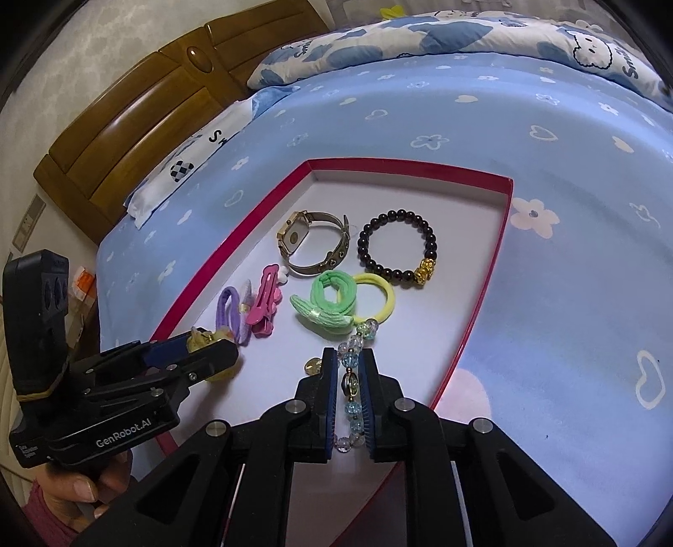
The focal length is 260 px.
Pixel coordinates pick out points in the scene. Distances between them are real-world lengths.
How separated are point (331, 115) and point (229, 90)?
0.906 meters

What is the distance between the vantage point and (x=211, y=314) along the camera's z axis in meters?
0.214

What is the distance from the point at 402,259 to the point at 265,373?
0.121 meters

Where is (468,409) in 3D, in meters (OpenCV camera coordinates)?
(0.064, 0.060, 0.107)

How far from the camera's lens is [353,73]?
58.0 cm

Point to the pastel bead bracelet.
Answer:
(351, 378)

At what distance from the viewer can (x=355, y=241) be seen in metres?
0.200

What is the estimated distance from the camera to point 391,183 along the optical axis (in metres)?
0.220

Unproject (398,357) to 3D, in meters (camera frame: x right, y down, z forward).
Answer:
(0.032, 0.038, 0.137)

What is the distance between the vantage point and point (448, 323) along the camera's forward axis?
0.137 meters

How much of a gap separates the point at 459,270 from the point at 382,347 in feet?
0.227

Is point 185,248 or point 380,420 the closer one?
point 380,420

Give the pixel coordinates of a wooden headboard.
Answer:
[147,113]

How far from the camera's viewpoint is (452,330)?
0.438 feet

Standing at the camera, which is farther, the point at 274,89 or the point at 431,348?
the point at 274,89

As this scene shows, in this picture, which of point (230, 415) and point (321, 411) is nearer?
point (321, 411)

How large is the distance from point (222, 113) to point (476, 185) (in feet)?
3.585

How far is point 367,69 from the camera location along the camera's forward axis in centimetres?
56.1

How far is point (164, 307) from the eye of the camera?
260 mm
